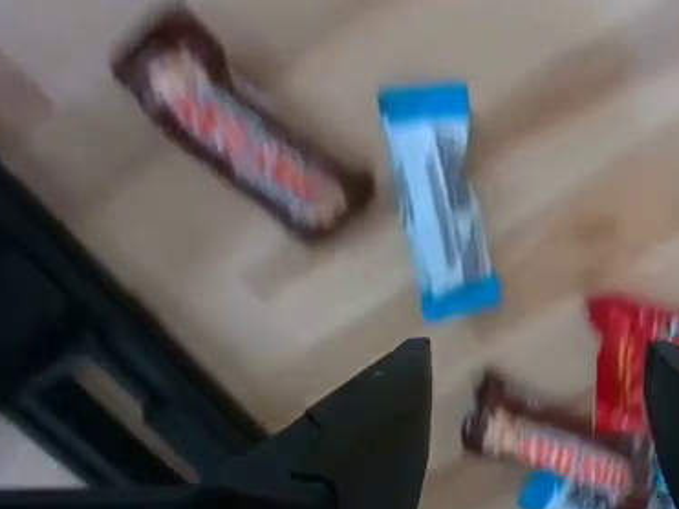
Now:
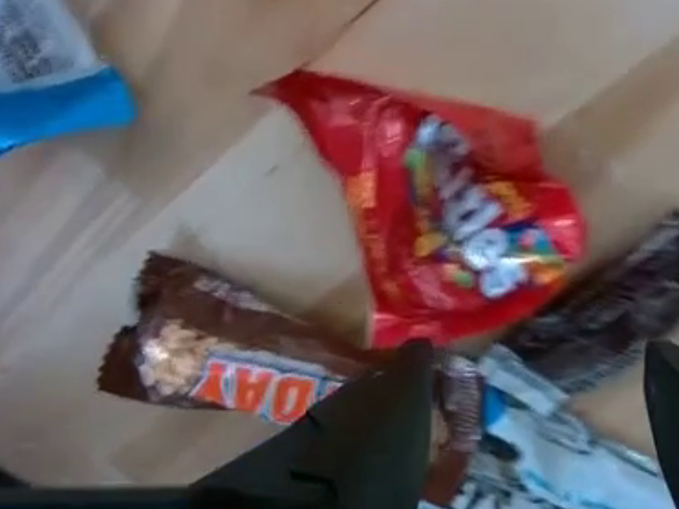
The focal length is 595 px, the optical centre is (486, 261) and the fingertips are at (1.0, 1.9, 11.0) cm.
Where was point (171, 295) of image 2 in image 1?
[494, 393]
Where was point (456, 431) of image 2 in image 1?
[638, 485]
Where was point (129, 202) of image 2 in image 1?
[473, 339]
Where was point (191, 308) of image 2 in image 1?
[507, 401]
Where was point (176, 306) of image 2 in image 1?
[499, 399]
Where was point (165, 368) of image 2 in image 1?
[497, 436]
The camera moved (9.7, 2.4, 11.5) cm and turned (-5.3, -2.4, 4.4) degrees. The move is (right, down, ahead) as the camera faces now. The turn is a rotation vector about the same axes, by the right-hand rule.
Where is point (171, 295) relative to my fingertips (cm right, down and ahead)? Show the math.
Match in image 1: (494, 393)
Lens distortion: small
With the camera's turn undone = (494, 393) rotated by (5.3, 2.4, -4.4) degrees = (526, 335)
Shift in x = 526 − 171 = 355 px
Pixels from centre = 526 − 486 = 40 px
Depth = (focal length × move right − pixels from centre × move ahead) ÷ shift = (595 × 9.7 − 40 × 11.5) ÷ 355 = (5771.5 − 460) ÷ 355 = 5311.5 ÷ 355 = 15.0 cm
Right of the camera = (x − centre x) × depth ÷ focal length = (171 − 486) × 15.0 ÷ 595 = -7.9 cm
Down from the camera = (y − centre y) × depth ÷ focal length = (295 − 261) × 15.0 ÷ 595 = 0.9 cm
From the fingertips = (right, down, depth) − fingertips = (-7.9, 0.9, 15.0) − (1.0, 1.9, 11.0) = (-8.9, -1.0, 4.0) cm
Between the fingers? no
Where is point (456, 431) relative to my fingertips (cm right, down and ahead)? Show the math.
Match in image 1: (638, 485)
Lens distortion: small
With the camera's turn undone = (638, 485) rotated by (5.3, 2.4, -4.4) degrees = (674, 414)
Shift in x = 674 − 456 = 218 px
Pixels from centre = 674 − 486 = 188 px
Depth = (focal length × move right − pixels from centre × move ahead) ÷ shift = (595 × 9.7 − 188 × 11.5) ÷ 218 = (5771.5 − 2162) ÷ 218 = 3609.5 ÷ 218 = 16.6 cm
Right of the camera = (x − centre x) × depth ÷ focal length = (456 − 486) × 16.6 ÷ 595 = -0.8 cm
Down from the camera = (y − centre y) × depth ÷ focal length = (431 − 261) × 16.6 ÷ 595 = 4.7 cm
From the fingertips = (right, down, depth) − fingertips = (-0.8, 4.7, 16.6) − (1.0, 1.9, 11.0) = (-1.8, 2.8, 5.6) cm
Between the fingers? no
